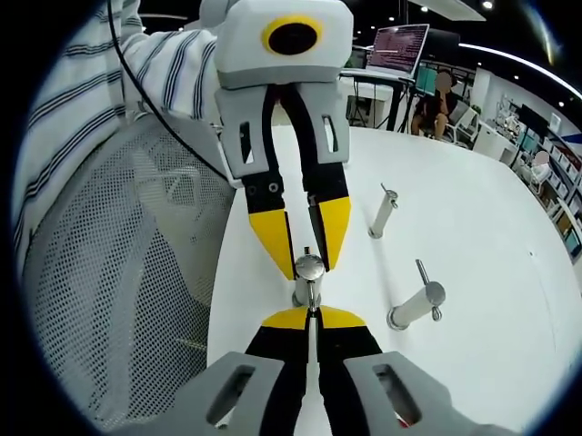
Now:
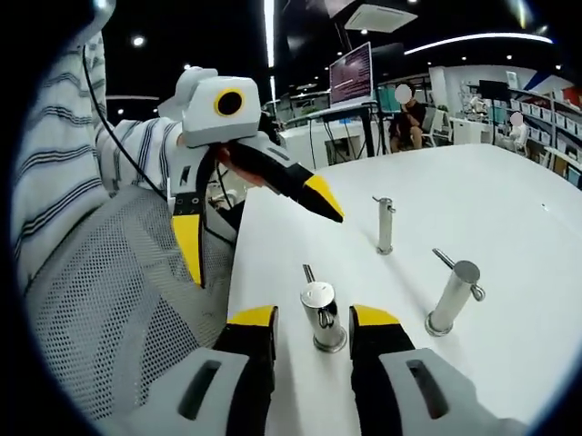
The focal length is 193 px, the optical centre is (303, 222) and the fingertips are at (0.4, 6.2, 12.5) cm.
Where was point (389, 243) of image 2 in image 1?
[381, 229]
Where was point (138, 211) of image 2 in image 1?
[146, 142]
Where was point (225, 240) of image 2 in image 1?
[220, 174]
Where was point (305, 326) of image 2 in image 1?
[288, 282]
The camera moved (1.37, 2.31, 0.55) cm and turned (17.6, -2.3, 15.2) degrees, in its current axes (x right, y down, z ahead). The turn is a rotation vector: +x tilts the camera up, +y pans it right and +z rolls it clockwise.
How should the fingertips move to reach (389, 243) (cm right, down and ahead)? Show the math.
Match in image 1: (381, 229)
Lens distortion: too large to triangulate
Depth by eye ≈ 19.3 cm
Right of the camera ≈ 9.3 cm
Down from the camera ≈ 2.3 cm
Offset = (right, down, depth) - fingertips = (9.3, 2.3, 19.3) - (0.4, 6.2, 12.5) = (8.9, -3.9, 6.8) cm
Would the fingertips close on that exact spot? no
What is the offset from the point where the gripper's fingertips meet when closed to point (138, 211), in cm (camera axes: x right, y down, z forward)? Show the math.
Match in image 1: (146, 142)
Lens distortion: too large to triangulate
Depth by eye ≈ 16.9 cm
Right of the camera ≈ -19.9 cm
Down from the camera ≈ -1.4 cm
Offset = (right, down, depth) - fingertips = (-19.9, -1.4, 16.9) - (0.4, 6.2, 12.5) = (-20.3, -7.6, 4.4) cm
Would the fingertips close on that exact spot? no
